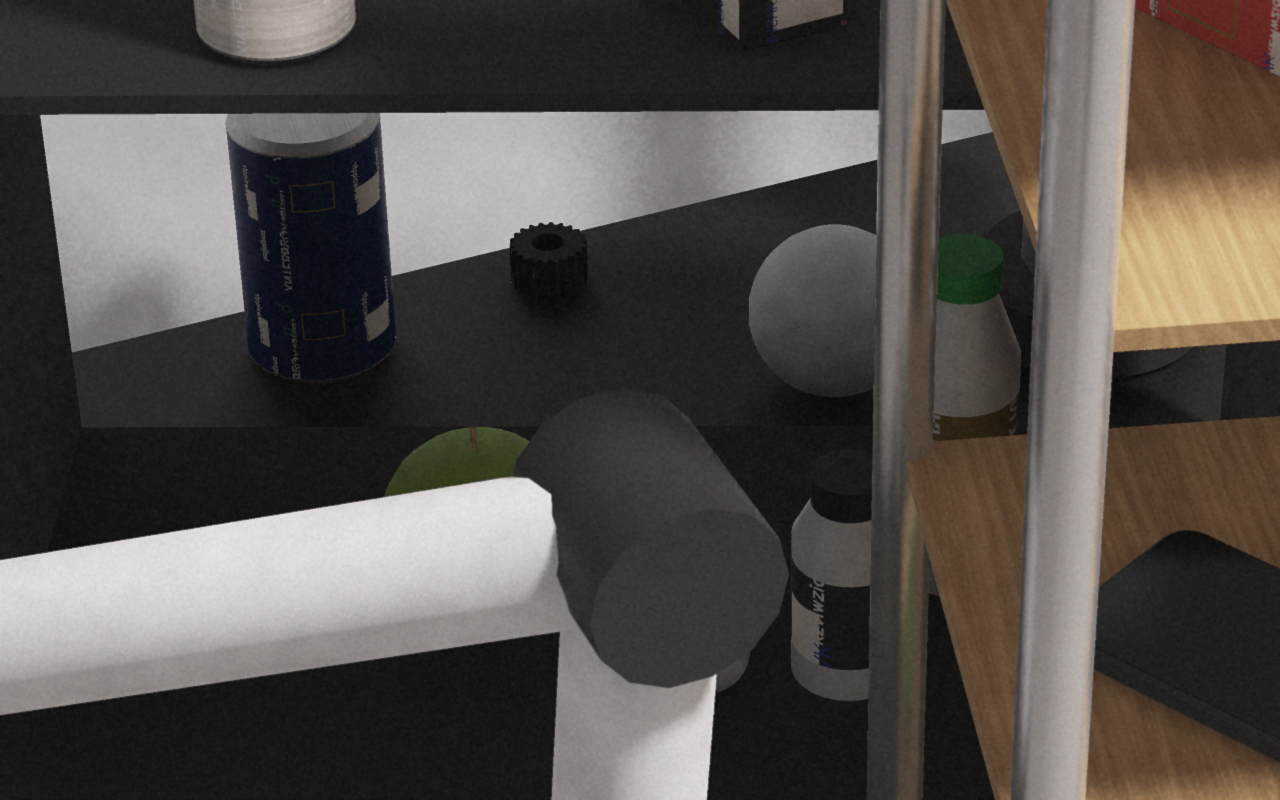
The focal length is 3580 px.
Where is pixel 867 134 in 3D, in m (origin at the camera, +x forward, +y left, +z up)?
(1.828, -0.116, 0.135)

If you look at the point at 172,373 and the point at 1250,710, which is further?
the point at 172,373

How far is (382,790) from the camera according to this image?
4.387ft

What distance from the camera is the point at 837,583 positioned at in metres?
1.344

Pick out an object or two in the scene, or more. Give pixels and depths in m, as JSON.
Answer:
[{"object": "ball", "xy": [818, 310], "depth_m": 1.511}, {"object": "gear", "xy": [548, 261], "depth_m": 1.619}]

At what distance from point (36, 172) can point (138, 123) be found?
0.694 feet

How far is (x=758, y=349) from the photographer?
5.064ft

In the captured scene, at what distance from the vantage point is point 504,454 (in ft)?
4.577

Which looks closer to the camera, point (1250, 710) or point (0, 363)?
point (1250, 710)

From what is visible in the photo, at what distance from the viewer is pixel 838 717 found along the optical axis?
1367 millimetres

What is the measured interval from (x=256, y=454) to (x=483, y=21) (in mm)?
367

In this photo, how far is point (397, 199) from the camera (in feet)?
5.689

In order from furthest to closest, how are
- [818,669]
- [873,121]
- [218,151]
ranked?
[873,121] > [218,151] > [818,669]

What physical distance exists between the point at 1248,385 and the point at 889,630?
0.291 meters

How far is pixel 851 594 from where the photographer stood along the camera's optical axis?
134.6 cm

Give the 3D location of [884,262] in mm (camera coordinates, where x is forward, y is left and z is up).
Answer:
(1125, -77, 43)

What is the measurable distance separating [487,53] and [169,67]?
10.5 centimetres

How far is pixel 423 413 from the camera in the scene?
5.105ft
